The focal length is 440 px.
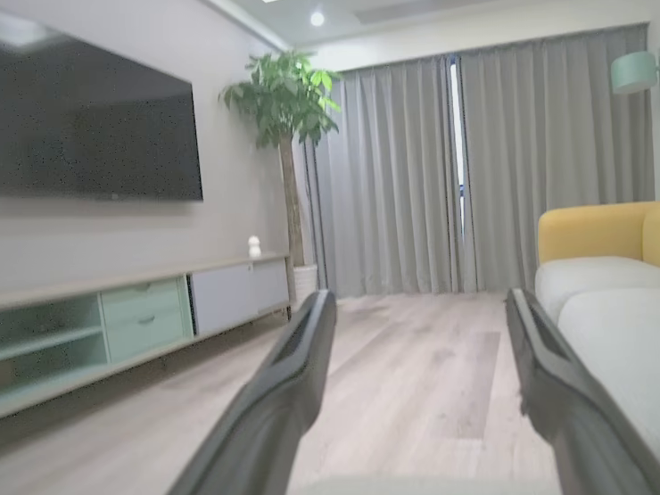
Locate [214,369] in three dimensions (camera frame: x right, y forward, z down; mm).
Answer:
(-554, 2259, 603)

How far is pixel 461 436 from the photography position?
4.102 feet

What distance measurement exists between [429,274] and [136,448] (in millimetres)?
2772

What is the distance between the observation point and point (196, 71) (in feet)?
9.948

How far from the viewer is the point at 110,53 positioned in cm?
235.9

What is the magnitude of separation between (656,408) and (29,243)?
7.470ft

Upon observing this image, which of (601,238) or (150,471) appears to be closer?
(150,471)

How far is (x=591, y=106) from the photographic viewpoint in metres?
3.211

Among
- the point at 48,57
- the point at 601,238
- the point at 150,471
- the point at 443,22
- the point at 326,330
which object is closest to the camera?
the point at 326,330

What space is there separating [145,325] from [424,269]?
2395 mm

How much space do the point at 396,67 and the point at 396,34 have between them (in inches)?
10.44

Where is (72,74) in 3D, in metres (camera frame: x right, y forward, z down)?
(-1.115, 2.169, -0.761)

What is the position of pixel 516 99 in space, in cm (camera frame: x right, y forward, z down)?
(154.1, 344.9, -124.1)

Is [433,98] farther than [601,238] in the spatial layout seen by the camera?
Yes

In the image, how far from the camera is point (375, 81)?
12.938ft

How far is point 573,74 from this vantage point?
3262 mm

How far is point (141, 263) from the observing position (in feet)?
8.303

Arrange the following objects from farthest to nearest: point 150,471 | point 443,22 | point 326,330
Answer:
point 443,22 > point 150,471 > point 326,330

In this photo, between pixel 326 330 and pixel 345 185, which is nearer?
pixel 326 330

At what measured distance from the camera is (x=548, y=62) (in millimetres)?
3341

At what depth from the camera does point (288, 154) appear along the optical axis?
11.531 ft

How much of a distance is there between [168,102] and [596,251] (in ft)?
8.754

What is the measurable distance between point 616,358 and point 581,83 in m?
3.250
